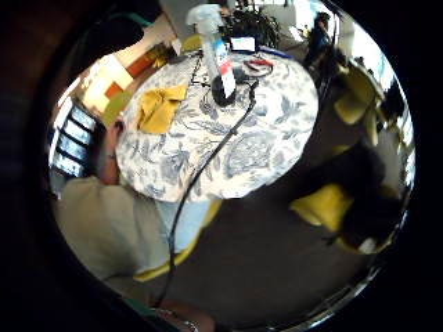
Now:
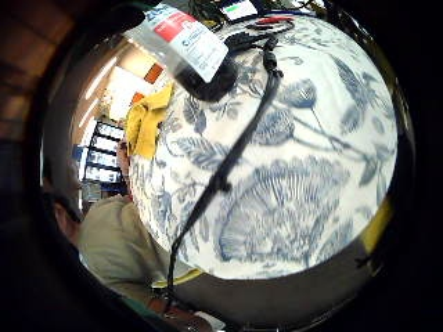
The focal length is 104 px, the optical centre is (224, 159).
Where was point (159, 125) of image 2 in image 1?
[174, 111]
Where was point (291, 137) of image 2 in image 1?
[255, 124]
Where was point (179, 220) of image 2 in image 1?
[196, 165]
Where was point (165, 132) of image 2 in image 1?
[180, 116]
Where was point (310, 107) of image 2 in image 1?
[264, 115]
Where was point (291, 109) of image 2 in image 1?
[256, 115]
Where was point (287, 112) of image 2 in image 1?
[255, 116]
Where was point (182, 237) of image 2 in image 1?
[197, 176]
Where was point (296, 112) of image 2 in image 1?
[258, 117]
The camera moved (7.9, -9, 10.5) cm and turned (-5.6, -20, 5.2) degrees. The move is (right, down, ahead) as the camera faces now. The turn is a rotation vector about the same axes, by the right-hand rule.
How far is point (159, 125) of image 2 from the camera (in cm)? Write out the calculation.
Match in image 1: (174, 111)
Lens distortion: too large to triangulate
Depth by eye ≈ 20.2 cm
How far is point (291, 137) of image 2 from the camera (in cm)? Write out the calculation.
Match in image 1: (255, 124)
Lens distortion: too large to triangulate
Depth by eye ≈ 7.1 cm
